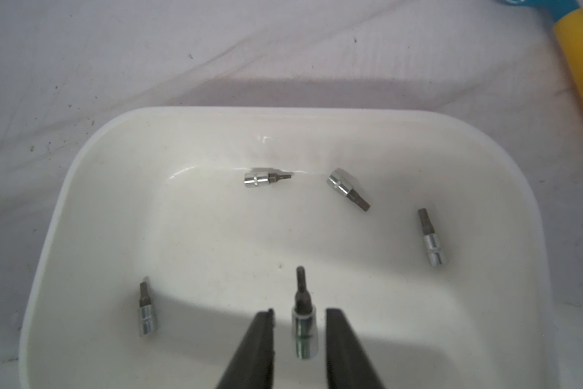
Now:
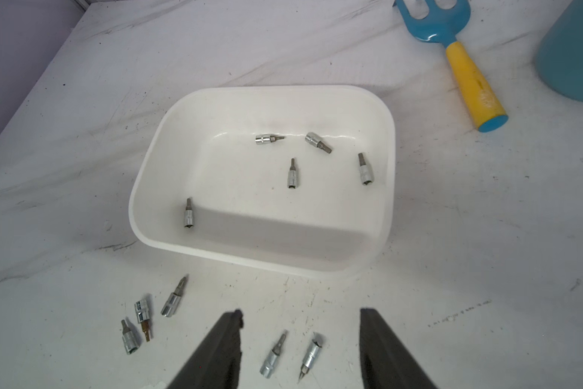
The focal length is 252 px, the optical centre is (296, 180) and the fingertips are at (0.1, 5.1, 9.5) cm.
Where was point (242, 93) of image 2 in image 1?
[214, 116]
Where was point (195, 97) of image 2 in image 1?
[129, 124]
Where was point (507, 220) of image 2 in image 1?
out of view
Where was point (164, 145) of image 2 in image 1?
[82, 204]
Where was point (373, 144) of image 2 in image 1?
[445, 197]
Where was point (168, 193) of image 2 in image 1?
[108, 274]
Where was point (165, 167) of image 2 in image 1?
[94, 234]
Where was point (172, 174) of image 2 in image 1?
[109, 243]
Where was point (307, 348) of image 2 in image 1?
out of view
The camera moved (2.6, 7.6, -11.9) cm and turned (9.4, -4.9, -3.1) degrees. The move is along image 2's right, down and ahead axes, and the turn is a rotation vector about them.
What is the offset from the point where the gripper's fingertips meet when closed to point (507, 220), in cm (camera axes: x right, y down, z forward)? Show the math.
Match in image 1: out of view, so can't triangulate
Depth by eye ≈ 22.5 cm
Right of the camera ≈ 18.8 cm
Down from the camera ≈ 3.4 cm
Offset = (right, down, depth) − fingertips = (18.8, 3.4, 22.5) − (0.1, 5.1, 9.5) = (18.7, -1.7, 13.0) cm
Between the fingers? no
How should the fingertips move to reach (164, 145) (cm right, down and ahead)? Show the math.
Match in image 1: (82, 204)
Lens distortion: small
Corrected for the turn = (82, 204) rotated by (-9.4, 4.9, 3.1) degrees = (110, 233)
Disparity in y = 233 − 145 = 88 px
Pixels from centre = 233 − 180 = 53 px
Depth = (focal length × move down − pixels from centre × move ahead) ÷ disparity = (252 × 7.6 − 53 × (-11.9)) ÷ 88 = (1915.2 − (-630.7)) ÷ 88 = 2545.9 ÷ 88 = 28.9 cm
Right of the camera ≈ -15.2 cm
Down from the camera ≈ -3.7 cm
Offset = (right, down, depth) − fingertips = (-15.2, -3.7, 28.9) − (0.1, 5.1, 9.5) = (-15.3, -8.8, 19.4) cm
Between the fingers? no
